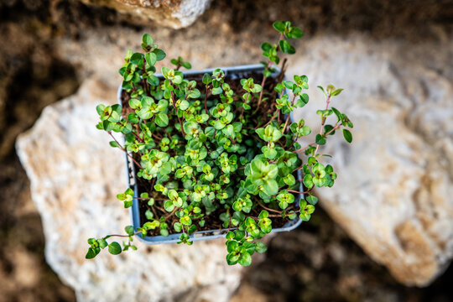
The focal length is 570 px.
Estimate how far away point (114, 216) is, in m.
0.333
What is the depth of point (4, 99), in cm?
36.4
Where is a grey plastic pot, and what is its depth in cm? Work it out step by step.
Position in the image: (210, 232)
Opposite edges: (164, 242), (247, 65)
Size in pixels = √((247 - 164)² + (242 - 65)²) = 195 px
Actual size ≈ 10.5 cm
Distance from the camera = focal length × actual size / size in pixels = 570 × 10.5 / 195 = 30.7 cm
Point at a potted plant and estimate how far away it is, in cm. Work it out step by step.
Position in the image: (217, 150)
Opposite edges: (127, 163), (348, 130)
Size in pixels = √((348 - 127)² + (163 - 130)²) = 223 px
Actual size ≈ 10.8 cm
Distance from the camera = focal length × actual size / size in pixels = 570 × 10.8 / 223 = 27.6 cm
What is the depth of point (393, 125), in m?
0.352
